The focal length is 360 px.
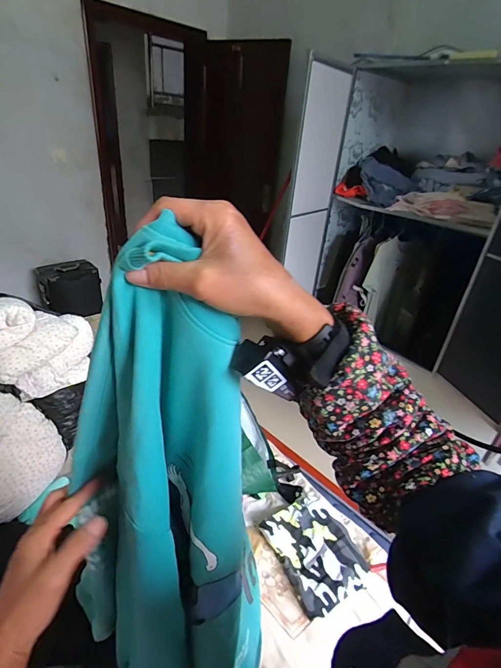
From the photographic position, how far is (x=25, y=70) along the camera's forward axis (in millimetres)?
1931

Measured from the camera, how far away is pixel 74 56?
2.016m

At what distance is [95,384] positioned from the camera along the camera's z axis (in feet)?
1.031

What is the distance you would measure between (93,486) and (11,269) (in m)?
2.366

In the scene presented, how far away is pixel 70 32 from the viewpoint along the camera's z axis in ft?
6.452

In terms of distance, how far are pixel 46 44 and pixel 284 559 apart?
2617 mm

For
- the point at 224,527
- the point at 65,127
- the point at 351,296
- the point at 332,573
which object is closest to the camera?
the point at 224,527

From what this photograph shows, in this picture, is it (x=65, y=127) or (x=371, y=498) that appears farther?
(x=65, y=127)

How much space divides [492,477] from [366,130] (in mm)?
1888

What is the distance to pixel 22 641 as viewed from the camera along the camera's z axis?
0.287 m

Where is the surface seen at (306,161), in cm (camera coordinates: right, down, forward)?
(27.4, -84.5, 178.0)

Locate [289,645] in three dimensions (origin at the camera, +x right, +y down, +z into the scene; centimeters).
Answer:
(8.2, 64.8, 75.5)

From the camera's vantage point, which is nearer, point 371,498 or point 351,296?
point 371,498

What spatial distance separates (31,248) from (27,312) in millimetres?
1759

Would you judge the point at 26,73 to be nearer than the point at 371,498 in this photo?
No

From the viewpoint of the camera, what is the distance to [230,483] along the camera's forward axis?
0.358 m

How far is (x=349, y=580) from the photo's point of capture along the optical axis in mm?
835

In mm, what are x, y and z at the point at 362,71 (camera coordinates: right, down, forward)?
(486, -1145, 1580)

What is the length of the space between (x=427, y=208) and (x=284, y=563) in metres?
1.456

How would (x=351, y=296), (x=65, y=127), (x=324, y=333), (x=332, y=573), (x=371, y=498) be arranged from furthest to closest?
(x=65, y=127) > (x=351, y=296) > (x=332, y=573) > (x=371, y=498) > (x=324, y=333)

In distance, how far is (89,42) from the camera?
2083mm

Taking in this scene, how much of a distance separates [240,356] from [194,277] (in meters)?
0.084

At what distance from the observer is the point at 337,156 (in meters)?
1.706
